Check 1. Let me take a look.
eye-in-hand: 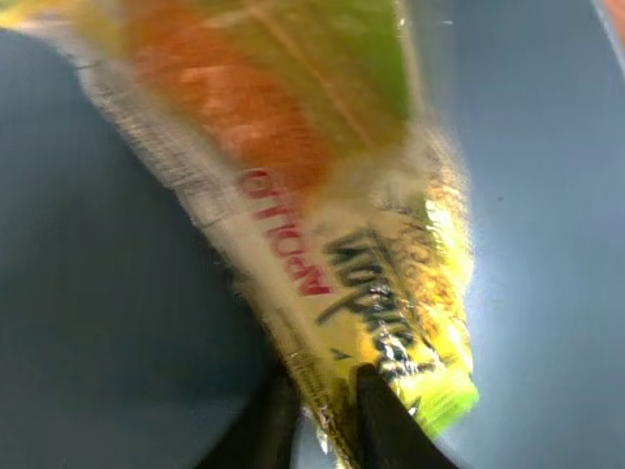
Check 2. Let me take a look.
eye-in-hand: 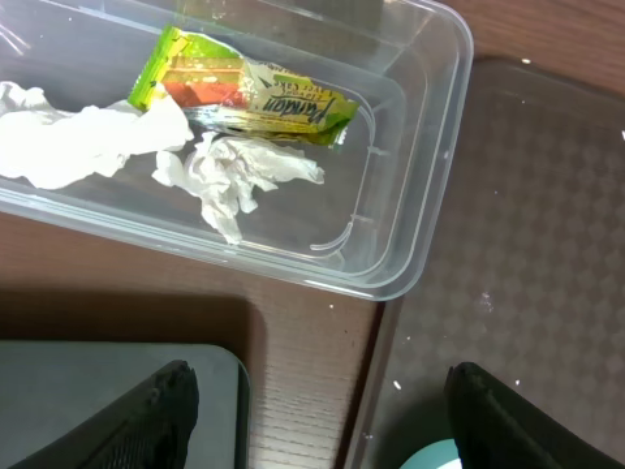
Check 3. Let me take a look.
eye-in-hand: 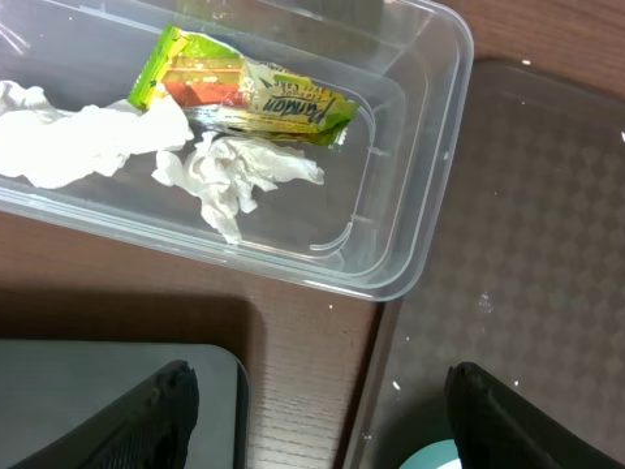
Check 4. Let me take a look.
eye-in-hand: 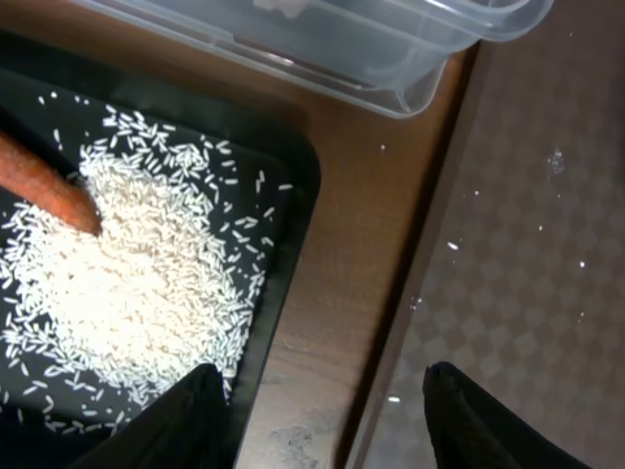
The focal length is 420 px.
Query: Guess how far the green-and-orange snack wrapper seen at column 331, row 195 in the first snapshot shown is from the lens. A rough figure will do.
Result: 0.08 m
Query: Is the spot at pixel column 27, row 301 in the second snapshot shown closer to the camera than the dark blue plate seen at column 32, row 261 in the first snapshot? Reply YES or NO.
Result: NO
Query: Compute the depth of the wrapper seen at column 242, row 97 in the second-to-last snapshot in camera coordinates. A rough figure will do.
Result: 0.26 m
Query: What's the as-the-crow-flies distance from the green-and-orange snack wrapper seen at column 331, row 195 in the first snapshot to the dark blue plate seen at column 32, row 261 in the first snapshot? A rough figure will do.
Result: 0.06 m
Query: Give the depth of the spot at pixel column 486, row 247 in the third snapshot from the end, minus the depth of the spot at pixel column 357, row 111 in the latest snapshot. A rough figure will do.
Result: 0.05 m
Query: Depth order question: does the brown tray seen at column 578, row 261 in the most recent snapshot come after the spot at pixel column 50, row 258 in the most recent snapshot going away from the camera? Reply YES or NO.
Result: YES
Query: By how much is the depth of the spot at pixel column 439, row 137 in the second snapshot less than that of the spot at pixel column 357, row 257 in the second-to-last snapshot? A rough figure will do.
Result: 0.10 m
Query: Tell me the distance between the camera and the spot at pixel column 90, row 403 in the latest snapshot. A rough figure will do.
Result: 0.22 m
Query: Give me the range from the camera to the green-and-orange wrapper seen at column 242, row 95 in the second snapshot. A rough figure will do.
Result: 0.26 m
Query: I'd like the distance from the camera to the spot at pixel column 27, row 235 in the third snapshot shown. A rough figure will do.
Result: 0.26 m
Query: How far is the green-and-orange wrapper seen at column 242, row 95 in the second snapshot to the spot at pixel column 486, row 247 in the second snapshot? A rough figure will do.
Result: 0.19 m
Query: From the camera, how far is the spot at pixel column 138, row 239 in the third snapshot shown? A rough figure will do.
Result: 0.27 m
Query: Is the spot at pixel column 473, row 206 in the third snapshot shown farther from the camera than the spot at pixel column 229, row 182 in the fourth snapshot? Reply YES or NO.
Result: YES
